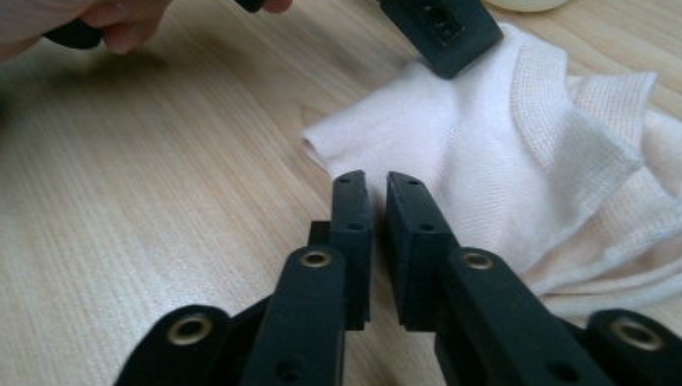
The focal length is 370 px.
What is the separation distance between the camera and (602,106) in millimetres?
110

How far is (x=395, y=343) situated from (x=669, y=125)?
104 millimetres

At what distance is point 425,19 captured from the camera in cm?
11.2

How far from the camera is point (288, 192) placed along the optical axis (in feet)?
0.397

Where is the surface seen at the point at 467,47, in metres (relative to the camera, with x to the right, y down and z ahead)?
(0.040, -0.046, 0.113)

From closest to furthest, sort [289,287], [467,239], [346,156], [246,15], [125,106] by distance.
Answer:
[289,287] < [467,239] < [346,156] < [125,106] < [246,15]

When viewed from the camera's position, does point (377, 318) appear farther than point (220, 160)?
No

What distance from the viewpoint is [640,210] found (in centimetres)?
8.8

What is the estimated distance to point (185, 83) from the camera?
0.489ft

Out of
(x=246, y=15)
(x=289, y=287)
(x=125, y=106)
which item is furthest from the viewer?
(x=246, y=15)

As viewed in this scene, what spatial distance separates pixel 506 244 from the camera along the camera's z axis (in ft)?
0.288

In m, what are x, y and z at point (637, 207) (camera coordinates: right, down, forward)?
(0.074, 0.004, 0.089)

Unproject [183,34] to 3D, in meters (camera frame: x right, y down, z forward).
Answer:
(-0.071, -0.072, 0.165)

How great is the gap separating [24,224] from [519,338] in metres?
0.148

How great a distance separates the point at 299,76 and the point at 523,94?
0.280 ft

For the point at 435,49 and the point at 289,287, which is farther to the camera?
the point at 435,49

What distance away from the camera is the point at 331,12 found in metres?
0.167

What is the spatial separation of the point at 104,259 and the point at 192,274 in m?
0.029

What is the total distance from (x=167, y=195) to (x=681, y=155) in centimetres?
15.5

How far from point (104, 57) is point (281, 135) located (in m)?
0.094

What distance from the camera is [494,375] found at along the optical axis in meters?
0.049

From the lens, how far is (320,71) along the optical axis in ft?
0.486

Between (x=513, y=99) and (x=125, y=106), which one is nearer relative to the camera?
(x=513, y=99)
